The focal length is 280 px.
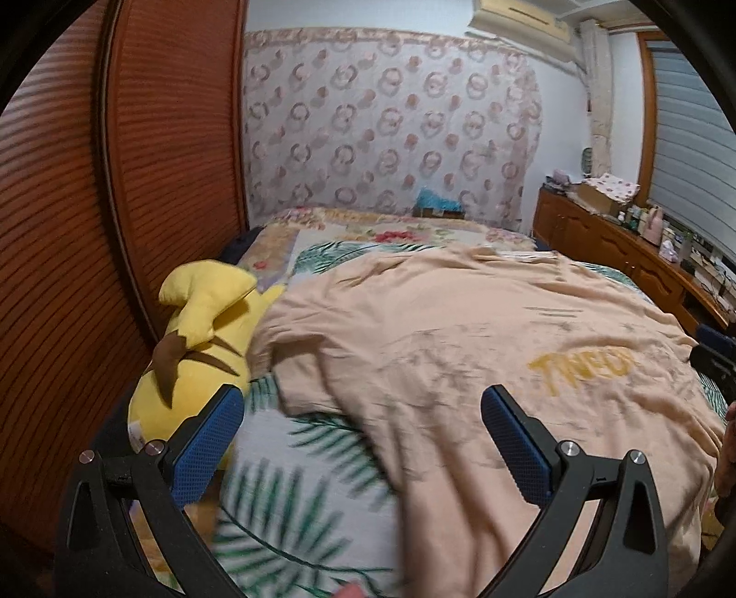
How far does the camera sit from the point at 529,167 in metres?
1.713

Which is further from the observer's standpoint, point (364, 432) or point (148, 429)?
point (148, 429)

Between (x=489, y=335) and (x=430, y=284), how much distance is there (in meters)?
0.103

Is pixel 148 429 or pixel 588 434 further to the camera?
pixel 148 429

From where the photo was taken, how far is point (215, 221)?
93.1cm

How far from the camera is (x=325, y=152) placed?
1.787 meters

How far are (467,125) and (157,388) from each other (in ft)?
7.117

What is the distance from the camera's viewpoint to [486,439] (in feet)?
0.563

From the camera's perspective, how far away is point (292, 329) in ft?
0.807

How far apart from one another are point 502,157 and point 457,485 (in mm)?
2196

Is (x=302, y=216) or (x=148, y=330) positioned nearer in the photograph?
(x=148, y=330)

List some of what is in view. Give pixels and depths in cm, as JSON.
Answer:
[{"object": "yellow plush toy", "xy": [198, 341], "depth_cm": 33.5}]

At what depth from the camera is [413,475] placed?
150 mm

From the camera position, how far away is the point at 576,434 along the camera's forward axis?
16.7cm

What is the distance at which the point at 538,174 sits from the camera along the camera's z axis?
1.729 meters

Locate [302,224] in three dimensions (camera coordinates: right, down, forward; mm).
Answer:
(-263, -381, 1203)

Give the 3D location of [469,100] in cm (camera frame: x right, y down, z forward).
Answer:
(75.4, -147.3, 148.7)
